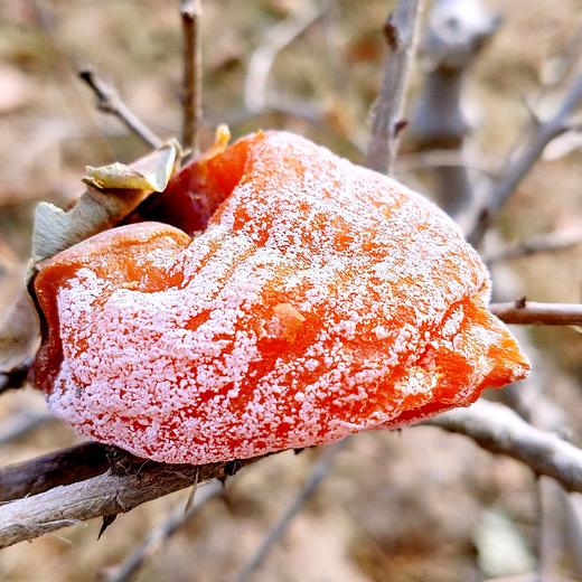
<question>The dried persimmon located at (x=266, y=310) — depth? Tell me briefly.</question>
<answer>Maybe 12.9 centimeters.</answer>
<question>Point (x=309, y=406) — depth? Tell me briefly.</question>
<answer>Maybe 12.8 centimeters.</answer>
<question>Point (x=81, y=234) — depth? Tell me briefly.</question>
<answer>Maybe 14.4 centimeters.</answer>
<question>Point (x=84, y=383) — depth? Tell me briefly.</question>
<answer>Maybe 13.3 centimeters.</answer>
